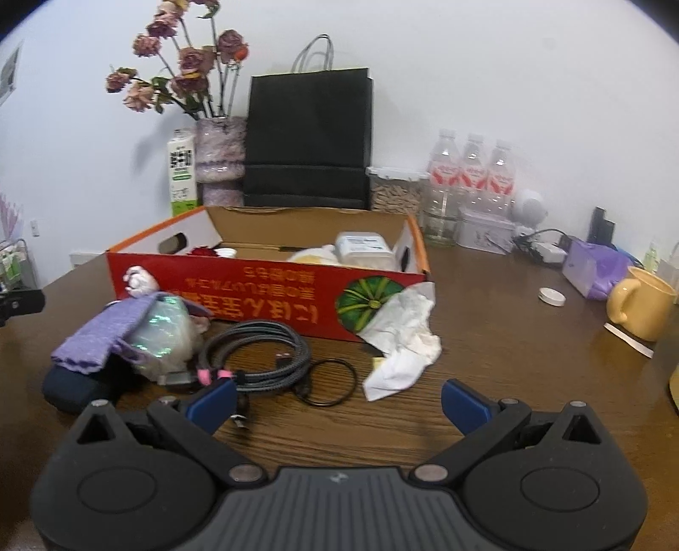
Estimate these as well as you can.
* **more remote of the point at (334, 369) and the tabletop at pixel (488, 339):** the tabletop at pixel (488, 339)
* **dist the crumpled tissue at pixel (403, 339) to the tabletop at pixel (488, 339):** 11.8 cm
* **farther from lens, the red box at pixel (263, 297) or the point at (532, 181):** the point at (532, 181)
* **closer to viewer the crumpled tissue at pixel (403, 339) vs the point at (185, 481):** the point at (185, 481)
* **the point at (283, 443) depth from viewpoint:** 18.0 cm
